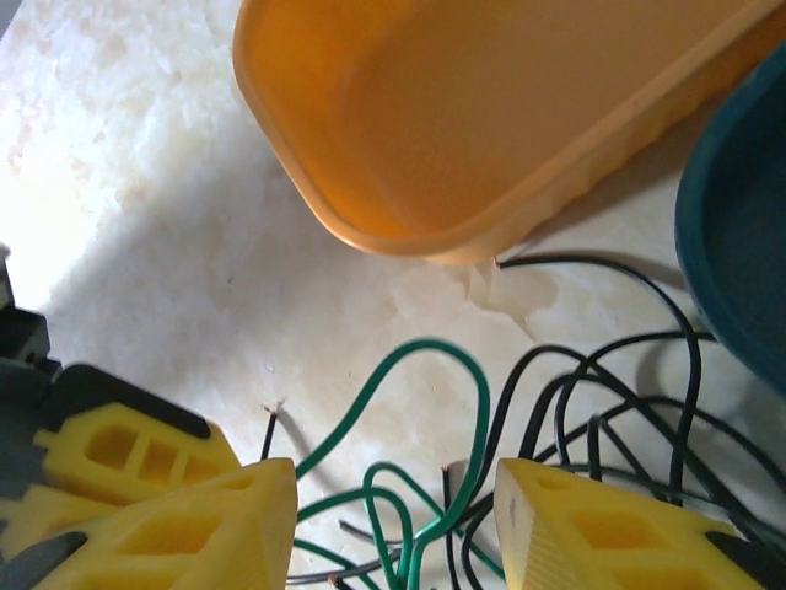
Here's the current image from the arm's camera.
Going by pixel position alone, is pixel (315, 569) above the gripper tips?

no

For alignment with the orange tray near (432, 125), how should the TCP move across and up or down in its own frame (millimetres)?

right: 19 / up: 47

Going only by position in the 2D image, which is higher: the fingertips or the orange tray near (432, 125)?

the orange tray near (432, 125)

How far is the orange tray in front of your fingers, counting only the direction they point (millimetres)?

175

